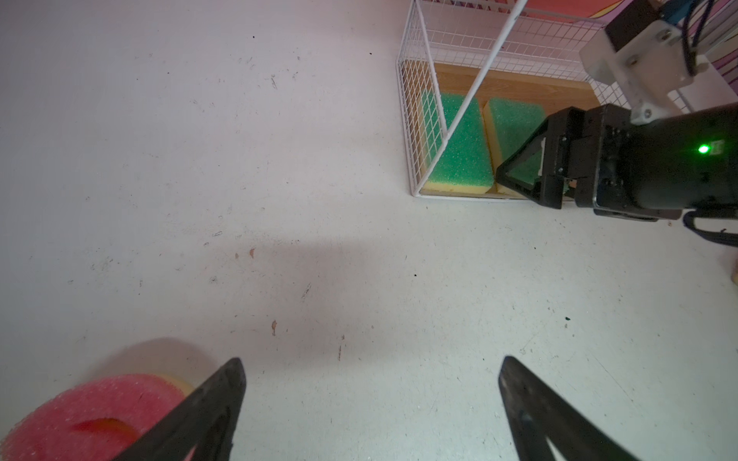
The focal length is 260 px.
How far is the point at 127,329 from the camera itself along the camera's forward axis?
194 mm

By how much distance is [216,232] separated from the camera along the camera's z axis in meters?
0.23

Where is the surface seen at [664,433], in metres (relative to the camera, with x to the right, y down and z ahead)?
(0.252, 0.163, 0.222)

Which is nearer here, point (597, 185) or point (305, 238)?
point (597, 185)

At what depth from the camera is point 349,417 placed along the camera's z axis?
193mm

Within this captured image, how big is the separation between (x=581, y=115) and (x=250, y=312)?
0.29m

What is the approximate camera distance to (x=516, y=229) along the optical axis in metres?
0.28

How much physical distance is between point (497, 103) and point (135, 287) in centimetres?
39.4

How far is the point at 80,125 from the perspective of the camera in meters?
0.25

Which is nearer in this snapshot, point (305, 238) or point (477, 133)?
point (305, 238)

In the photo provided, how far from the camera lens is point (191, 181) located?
244mm

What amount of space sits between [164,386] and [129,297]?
8.4cm

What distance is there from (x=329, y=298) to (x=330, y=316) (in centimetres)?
1.4

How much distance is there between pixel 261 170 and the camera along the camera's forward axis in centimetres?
25.8

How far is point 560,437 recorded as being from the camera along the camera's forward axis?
0.218 ft

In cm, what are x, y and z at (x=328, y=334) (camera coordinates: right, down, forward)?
(-3.3, 7.9, 21.1)

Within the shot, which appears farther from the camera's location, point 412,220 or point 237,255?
point 412,220

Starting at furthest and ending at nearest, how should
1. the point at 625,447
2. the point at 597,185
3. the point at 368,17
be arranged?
the point at 368,17 > the point at 625,447 > the point at 597,185

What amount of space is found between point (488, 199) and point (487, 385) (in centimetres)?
16.9

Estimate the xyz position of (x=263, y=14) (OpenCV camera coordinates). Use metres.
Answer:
(-0.145, -0.277, 0.351)

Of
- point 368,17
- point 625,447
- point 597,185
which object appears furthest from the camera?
point 368,17

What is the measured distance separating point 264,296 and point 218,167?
131mm

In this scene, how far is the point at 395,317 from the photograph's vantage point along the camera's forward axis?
22.4 centimetres
